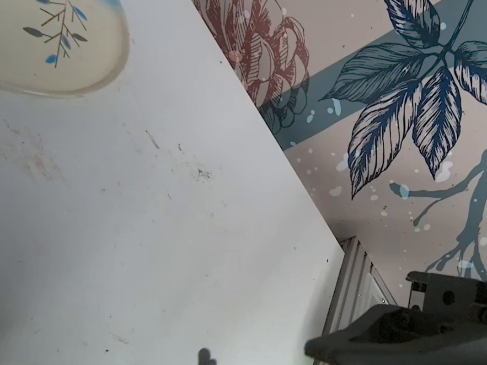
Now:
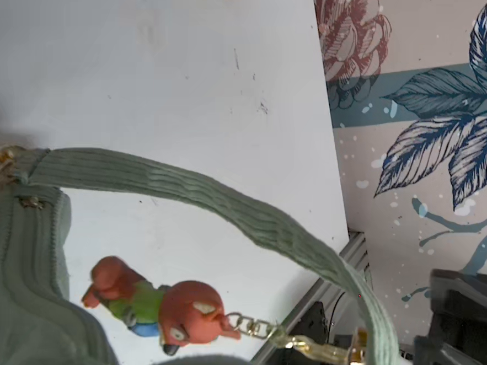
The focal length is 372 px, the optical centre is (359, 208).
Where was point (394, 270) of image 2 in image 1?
[398, 259]
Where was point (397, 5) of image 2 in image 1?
[299, 0]
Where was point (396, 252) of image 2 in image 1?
[394, 241]
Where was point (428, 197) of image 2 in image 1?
[405, 177]
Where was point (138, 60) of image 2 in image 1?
[38, 203]
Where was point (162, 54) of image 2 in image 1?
[65, 181]
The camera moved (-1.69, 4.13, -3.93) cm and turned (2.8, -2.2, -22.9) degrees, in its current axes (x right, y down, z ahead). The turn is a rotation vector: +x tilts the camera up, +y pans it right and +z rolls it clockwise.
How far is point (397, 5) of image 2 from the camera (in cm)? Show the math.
Match in image 1: (299, 0)
Lens distortion: small, but non-square pixels can throw off triangulation
Depth ≈ 63.1 cm
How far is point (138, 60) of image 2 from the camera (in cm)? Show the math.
Match in image 1: (38, 203)
Lens distortion: small, but non-square pixels can throw off triangulation
Depth ≈ 33.0 cm
